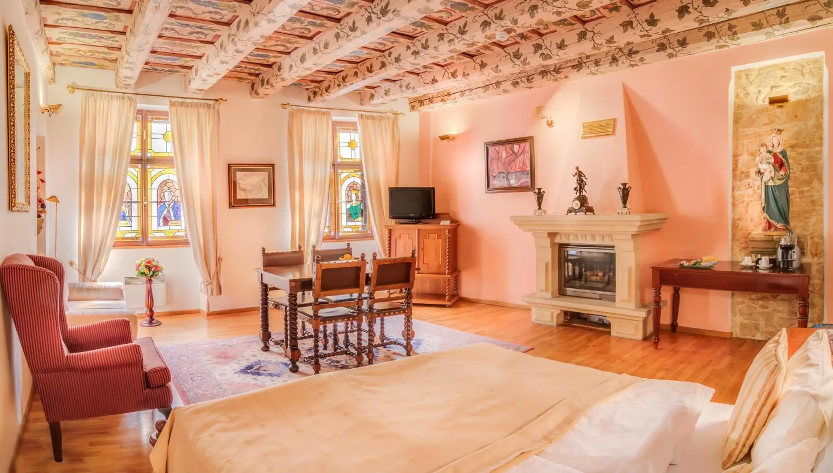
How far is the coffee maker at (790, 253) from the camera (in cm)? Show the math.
Endpoints: (788, 230), (788, 270)
Actual size ≈ 33.2 cm
Apparent size = 270 - 230 = 40 px
Focal length ≈ 520 px
Depth = focal length * actual size / apparent size = 520 * 33.2 / 40 = 431.6 cm
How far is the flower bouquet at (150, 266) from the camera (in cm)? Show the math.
Endpoints: (135, 268), (163, 268)
Actual size ≈ 32.1 cm
Apparent size = 163 - 135 = 28 px
Depth = focal length * actual size / apparent size = 520 * 32.1 / 28 = 596.1 cm
